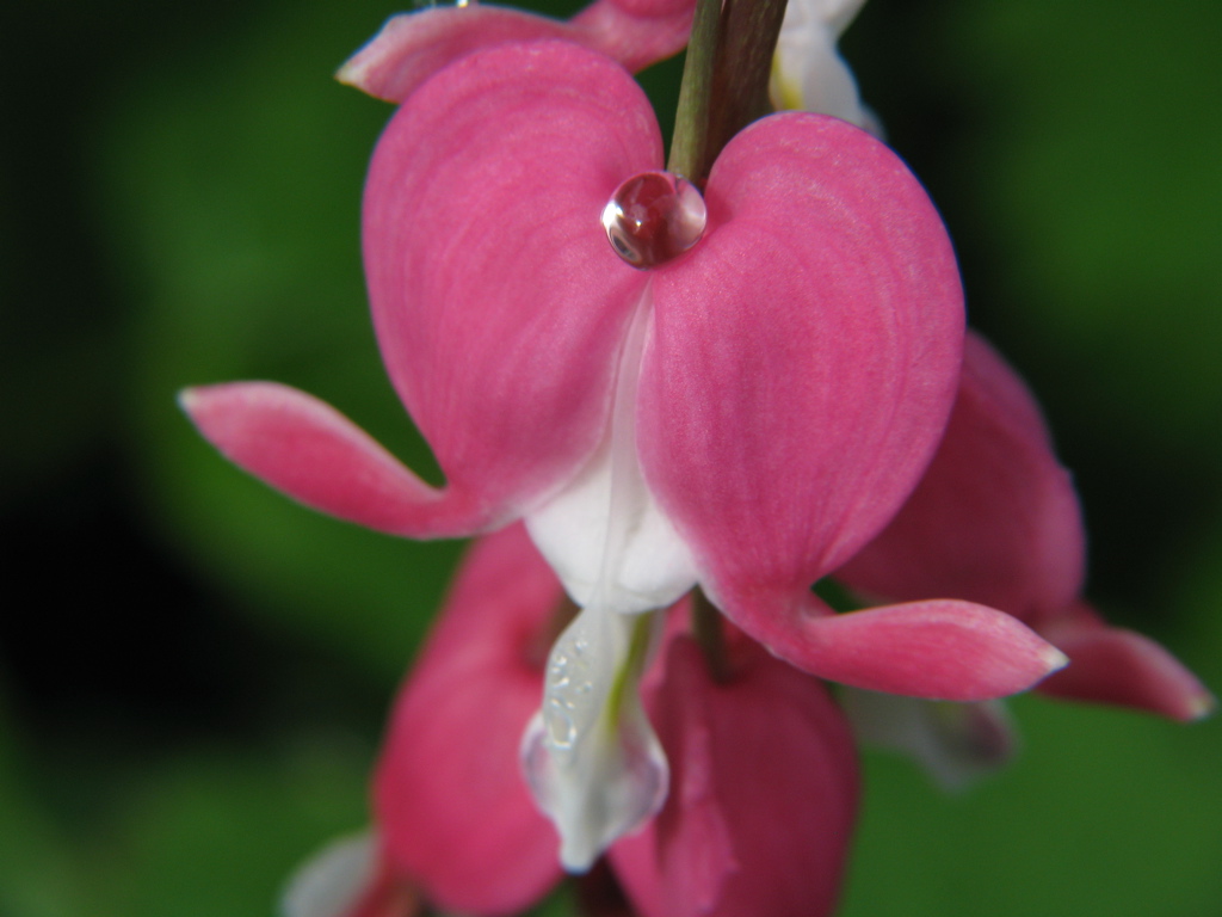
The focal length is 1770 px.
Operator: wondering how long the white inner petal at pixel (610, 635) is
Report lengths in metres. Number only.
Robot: 0.021
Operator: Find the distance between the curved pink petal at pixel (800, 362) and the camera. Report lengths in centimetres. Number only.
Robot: 5.9
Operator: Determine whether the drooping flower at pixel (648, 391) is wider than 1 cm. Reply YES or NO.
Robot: YES
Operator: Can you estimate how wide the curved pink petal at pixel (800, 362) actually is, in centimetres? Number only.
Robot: 1.0
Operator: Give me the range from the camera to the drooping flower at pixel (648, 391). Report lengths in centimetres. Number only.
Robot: 6.1
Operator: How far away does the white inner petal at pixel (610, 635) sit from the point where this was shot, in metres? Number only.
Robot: 0.065
